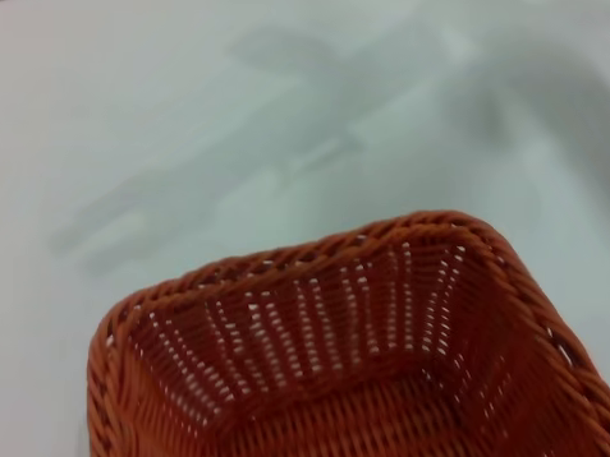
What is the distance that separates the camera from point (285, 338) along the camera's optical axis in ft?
1.284

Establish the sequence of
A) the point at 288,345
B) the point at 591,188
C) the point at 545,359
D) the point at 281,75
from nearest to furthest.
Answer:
the point at 545,359 < the point at 288,345 < the point at 591,188 < the point at 281,75

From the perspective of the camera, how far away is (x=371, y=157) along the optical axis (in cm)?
52.9

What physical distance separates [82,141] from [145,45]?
114 millimetres

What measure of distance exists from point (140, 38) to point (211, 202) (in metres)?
0.208

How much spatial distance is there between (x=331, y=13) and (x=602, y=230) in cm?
29.2

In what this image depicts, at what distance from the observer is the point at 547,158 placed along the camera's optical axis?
19.98 inches

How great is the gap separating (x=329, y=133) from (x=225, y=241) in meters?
0.115

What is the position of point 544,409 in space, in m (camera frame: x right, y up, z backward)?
(0.101, -0.077, -0.334)

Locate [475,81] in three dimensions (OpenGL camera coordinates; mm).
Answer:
(122, 106, -565)

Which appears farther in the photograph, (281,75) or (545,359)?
(281,75)

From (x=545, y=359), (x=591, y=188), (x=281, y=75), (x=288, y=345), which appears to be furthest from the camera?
(x=281, y=75)

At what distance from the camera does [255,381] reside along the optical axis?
406mm

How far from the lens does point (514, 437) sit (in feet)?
1.187

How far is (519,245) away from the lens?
466mm

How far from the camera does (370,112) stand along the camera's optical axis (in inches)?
21.98

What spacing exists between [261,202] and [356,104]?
0.362 feet

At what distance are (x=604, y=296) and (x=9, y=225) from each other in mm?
381

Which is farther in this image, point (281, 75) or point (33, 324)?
point (281, 75)

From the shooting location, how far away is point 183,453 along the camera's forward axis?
37.9 cm

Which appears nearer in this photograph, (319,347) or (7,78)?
(319,347)

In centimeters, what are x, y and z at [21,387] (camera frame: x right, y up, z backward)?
(-16.2, -9.1, -44.3)

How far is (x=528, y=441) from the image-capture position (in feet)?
1.154
